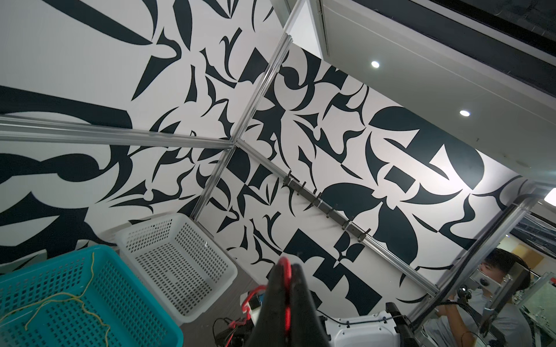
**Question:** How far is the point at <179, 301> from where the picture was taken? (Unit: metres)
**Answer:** 0.63

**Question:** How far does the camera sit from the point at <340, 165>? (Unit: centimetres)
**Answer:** 81

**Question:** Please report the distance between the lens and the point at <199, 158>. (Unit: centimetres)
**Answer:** 83

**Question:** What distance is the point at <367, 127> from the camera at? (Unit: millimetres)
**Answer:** 774

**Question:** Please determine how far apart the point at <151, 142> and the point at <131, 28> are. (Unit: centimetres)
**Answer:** 27

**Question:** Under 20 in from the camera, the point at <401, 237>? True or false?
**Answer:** False

